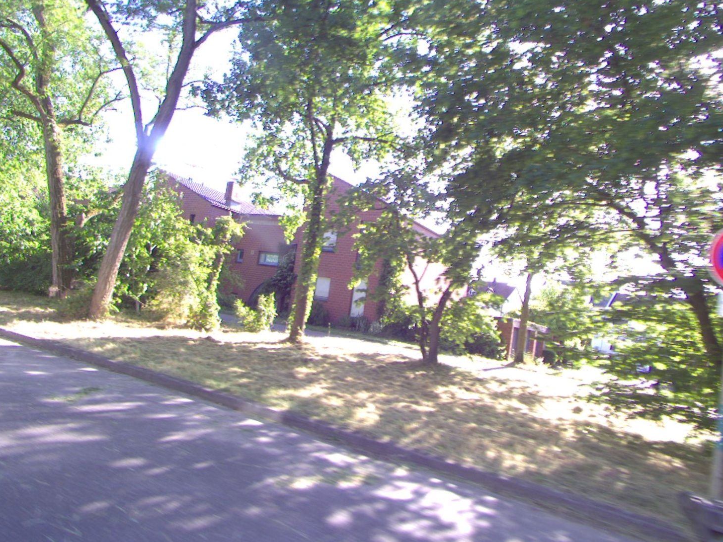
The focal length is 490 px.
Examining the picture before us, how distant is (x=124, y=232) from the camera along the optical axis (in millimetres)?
11423

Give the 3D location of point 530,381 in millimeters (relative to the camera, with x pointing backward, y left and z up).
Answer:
(-14440, -5085, -3183)

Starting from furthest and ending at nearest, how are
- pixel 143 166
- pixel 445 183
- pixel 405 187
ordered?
pixel 405 187 > pixel 143 166 > pixel 445 183

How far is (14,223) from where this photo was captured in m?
21.3

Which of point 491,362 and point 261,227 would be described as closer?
point 491,362

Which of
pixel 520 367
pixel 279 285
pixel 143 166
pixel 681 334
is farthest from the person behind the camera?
pixel 279 285

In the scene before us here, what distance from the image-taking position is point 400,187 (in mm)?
14138

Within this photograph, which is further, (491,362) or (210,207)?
(210,207)

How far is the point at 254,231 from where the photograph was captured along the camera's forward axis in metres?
31.8

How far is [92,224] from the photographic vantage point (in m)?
17.5

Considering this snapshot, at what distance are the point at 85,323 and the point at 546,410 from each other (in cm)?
1011

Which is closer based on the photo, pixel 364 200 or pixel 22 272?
pixel 364 200

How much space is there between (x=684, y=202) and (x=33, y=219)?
2628 centimetres

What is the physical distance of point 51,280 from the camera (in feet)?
61.4

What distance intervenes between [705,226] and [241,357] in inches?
330

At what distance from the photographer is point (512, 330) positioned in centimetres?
2283

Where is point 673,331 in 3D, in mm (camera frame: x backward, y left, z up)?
(-8446, -5485, -1017)

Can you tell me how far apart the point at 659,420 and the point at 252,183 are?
15.5 m

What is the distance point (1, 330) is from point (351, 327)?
52.5 feet

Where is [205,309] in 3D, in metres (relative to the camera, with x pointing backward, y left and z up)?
(-13.76, 4.33, -1.05)

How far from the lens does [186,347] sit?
1041 cm

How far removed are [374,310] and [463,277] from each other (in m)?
14.9

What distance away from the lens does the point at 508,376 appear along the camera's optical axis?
13769 millimetres
